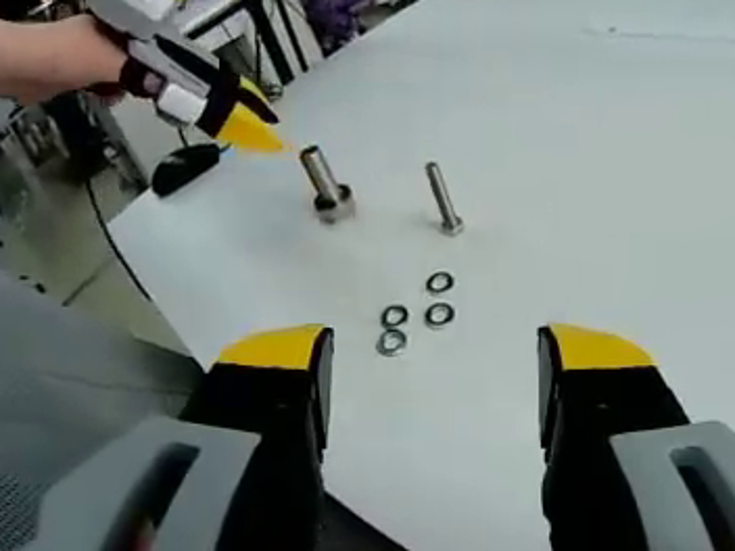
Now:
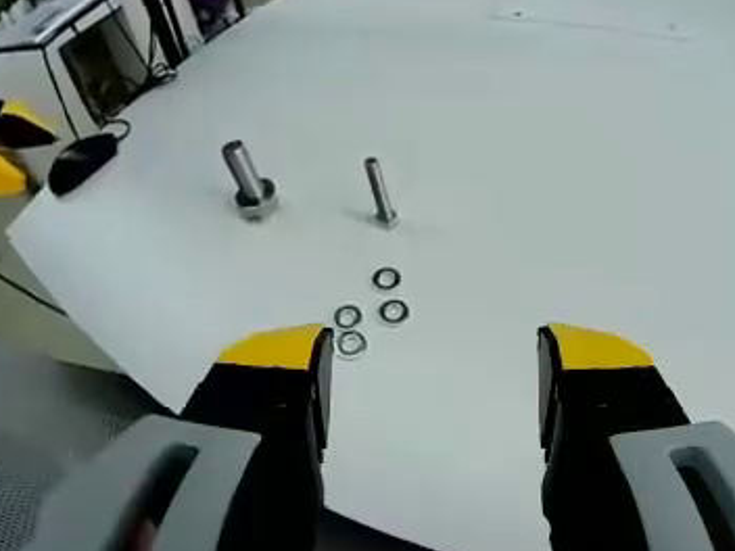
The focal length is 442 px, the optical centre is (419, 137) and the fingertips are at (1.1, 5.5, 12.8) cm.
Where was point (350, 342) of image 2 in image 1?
[391, 341]
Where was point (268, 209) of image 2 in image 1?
[343, 213]
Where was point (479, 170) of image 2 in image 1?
[550, 179]
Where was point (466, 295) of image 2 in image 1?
[515, 302]
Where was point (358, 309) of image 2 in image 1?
[405, 310]
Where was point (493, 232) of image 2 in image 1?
[554, 241]
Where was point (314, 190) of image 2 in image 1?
[388, 196]
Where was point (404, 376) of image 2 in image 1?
[441, 381]
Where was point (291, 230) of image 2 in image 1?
[362, 234]
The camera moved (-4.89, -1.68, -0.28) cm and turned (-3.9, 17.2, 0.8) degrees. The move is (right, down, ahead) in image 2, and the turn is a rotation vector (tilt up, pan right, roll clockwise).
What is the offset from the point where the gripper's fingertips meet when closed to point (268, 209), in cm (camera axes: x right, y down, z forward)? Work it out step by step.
Match in image 1: (343, 213)
Lens distortion: too large to triangulate
Estimated depth ≈ 34.4 cm
Right of the camera ≈ -12.4 cm
Down from the camera ≈ 5.9 cm
From the fingertips = (right, down, depth) − fingertips = (-12.4, 5.9, 34.4) − (1.1, 5.5, 12.8) = (-13.5, 0.4, 21.6) cm
Between the fingers? no
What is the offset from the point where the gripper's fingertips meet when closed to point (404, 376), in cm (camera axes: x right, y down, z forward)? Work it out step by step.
Match in image 1: (441, 381)
Lens distortion: noticeable, but triangulation still works here
With the camera's turn undone = (441, 381) rotated by (3.9, -17.2, -0.8) degrees = (311, 350)
Shift in x = 311 − 404 = -93 px
Pixels from centre = 311 − 419 = -108 px
Depth = (focal length × move right − pixels from centre × move ahead) / shift = (442 × (-4.89) − (-108) × (-0.28)) / (-93) = (-2161.38 − 30.24) / (-93) = -2191.62 / (-93) = 23.6 cm
Right of the camera ≈ -0.9 cm
Down from the camera ≈ 14.3 cm
From the fingertips = (right, down, depth) − fingertips = (-0.9, 14.3, 23.6) − (1.1, 5.5, 12.8) = (-2.0, 8.8, 10.8) cm
Between the fingers? no
